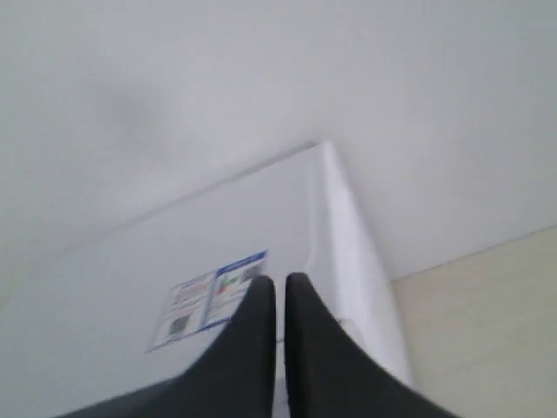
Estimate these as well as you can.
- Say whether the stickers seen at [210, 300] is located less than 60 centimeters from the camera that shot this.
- yes
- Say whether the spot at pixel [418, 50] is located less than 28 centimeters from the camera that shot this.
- no
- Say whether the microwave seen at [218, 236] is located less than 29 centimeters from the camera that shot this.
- no
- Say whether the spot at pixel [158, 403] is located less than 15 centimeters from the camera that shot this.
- yes
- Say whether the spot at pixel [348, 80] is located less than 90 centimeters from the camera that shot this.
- yes
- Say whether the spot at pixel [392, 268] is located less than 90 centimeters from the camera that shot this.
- yes
